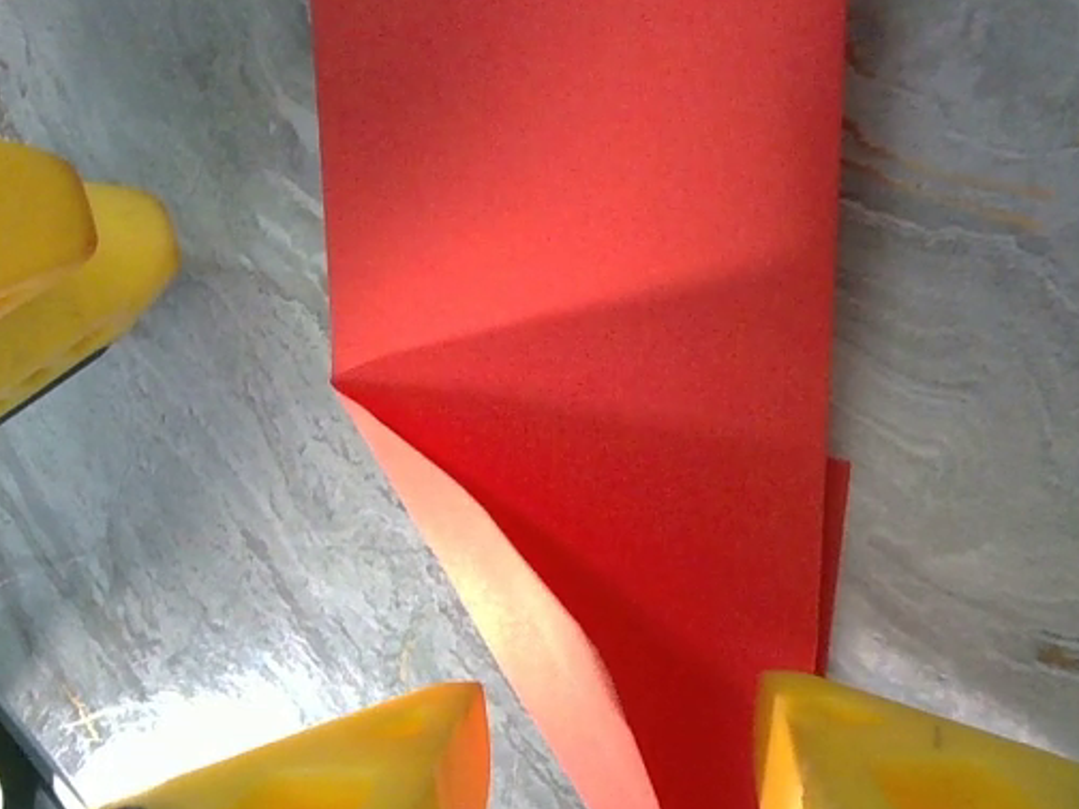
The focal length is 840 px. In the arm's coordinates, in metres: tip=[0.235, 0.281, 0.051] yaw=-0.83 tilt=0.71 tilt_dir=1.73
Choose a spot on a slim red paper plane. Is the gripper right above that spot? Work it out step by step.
Slim red paper plane: pixel (579, 84)
Spot straight below the gripper: (753, 632)
Error right in the picture ≈ -0.024 m
Error up in the picture ≈ 0.080 m
Picture right, in the arm's axes = (cos(yaw), sin(yaw)) = (cos(-0.83), sin(-0.83)) = (0.675, -0.738)
Picture up, in the arm's axes = (-sin(yaw), cos(yaw)) = (0.738, 0.675)
Move = error right * picture right + error up * picture up = -0.024 * (0.675, -0.738) + 0.080 * (0.738, 0.675) = (0.043, 0.072) m
Goal = tip + move = (0.235, 0.281) + (0.043, 0.072) = (0.278, 0.353) m
Length of the move = sqrt(0.043^2 + 0.072^2) = 0.084 m
Lined up (within 0.02 m)? 0.084 >= 0.02, so no
